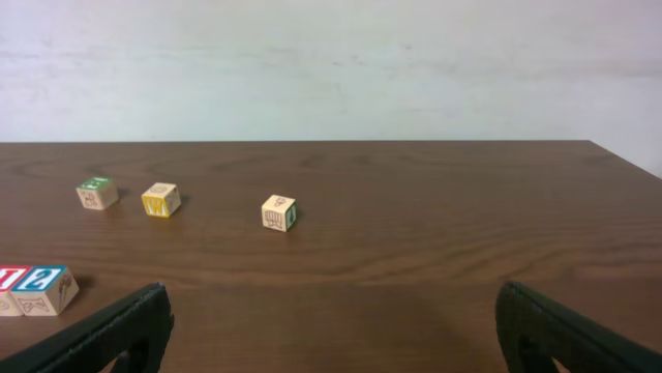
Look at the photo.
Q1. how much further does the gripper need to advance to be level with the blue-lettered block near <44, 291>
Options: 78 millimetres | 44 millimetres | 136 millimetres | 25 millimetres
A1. 136 millimetres

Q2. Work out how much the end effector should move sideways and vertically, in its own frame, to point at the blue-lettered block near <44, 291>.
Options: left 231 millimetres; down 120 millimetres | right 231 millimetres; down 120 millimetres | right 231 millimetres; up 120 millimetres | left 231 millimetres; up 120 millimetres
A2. left 231 millimetres; down 120 millimetres

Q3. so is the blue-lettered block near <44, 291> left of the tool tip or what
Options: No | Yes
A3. Yes

